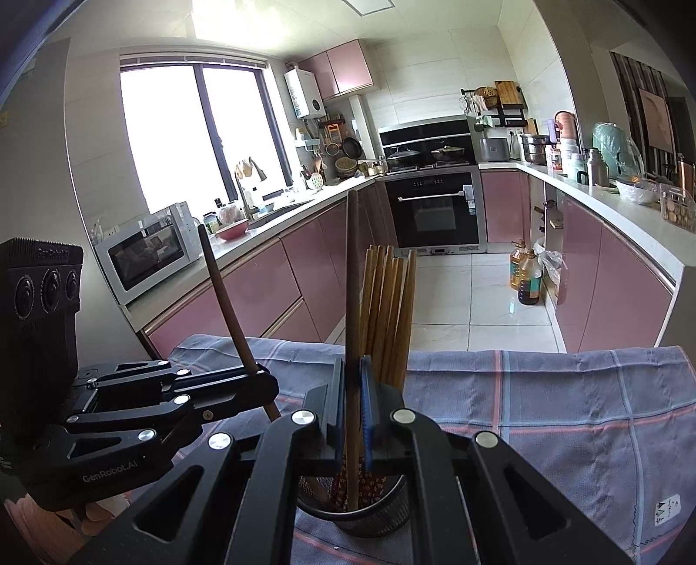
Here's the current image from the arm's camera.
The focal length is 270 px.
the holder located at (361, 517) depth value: 0.1 m
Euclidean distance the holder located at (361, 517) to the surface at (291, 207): 1.8 m
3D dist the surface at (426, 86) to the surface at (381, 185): 1.2 m
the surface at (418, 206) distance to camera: 2.1 m
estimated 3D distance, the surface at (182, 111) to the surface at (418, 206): 2.0 m
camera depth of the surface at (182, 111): 1.2 m
